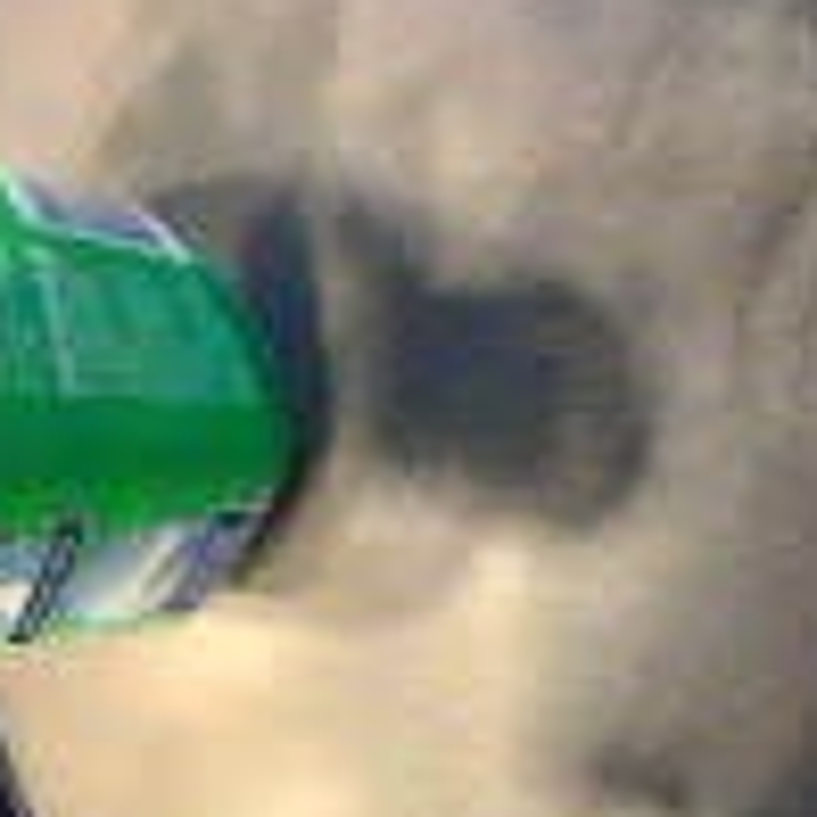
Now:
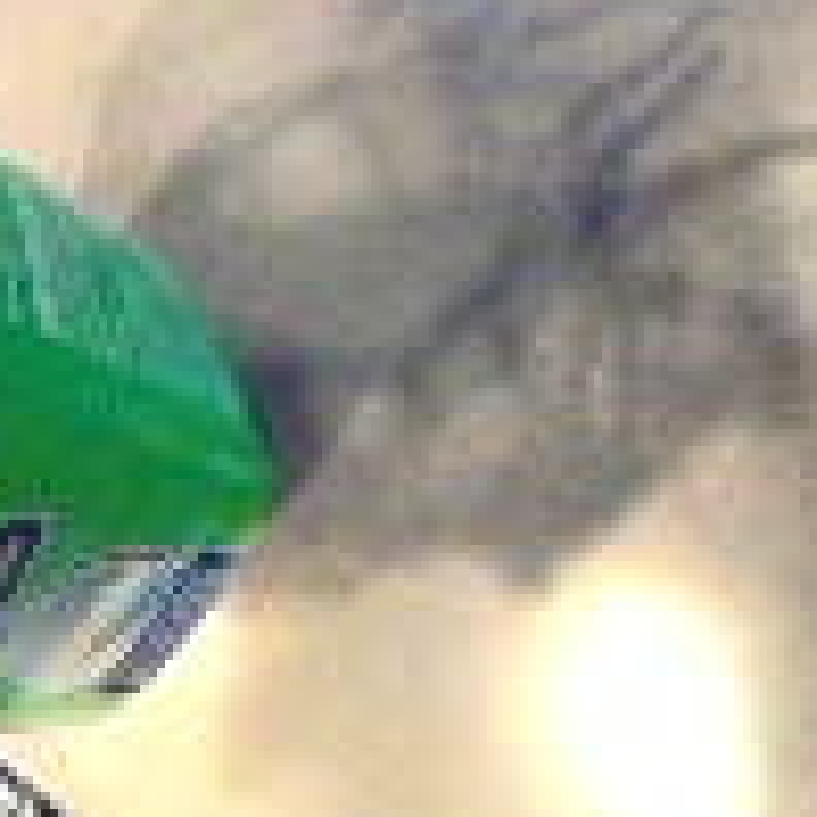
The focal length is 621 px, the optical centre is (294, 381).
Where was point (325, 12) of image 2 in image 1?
out of view
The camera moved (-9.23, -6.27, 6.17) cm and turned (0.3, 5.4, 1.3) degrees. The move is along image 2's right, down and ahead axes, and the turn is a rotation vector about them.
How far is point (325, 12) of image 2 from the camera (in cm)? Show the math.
Match in image 1: out of view, so can't triangulate
Estimated depth ≈ 13.3 cm
